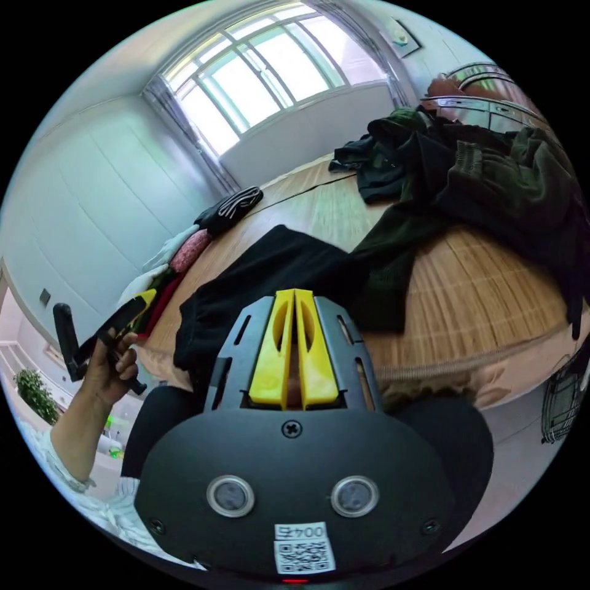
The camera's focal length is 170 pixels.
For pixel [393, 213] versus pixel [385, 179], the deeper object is pixel [385, 179].
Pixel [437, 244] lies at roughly 11.3 in from the camera.
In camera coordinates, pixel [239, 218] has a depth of 43.0 in.
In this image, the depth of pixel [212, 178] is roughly 95.5 in.
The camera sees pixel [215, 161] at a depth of 87.5 in.
